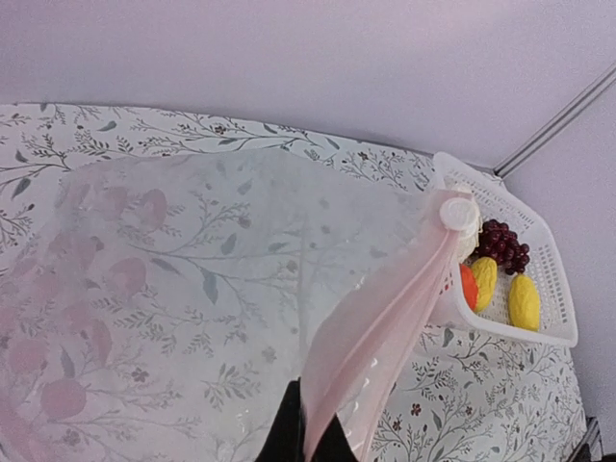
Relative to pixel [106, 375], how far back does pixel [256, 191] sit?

Roughly 16.9 cm farther from the camera.

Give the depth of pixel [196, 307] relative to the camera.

Pixel [196, 307] sits about 30.2 cm away.

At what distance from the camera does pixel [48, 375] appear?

I'd say 20.6 cm.

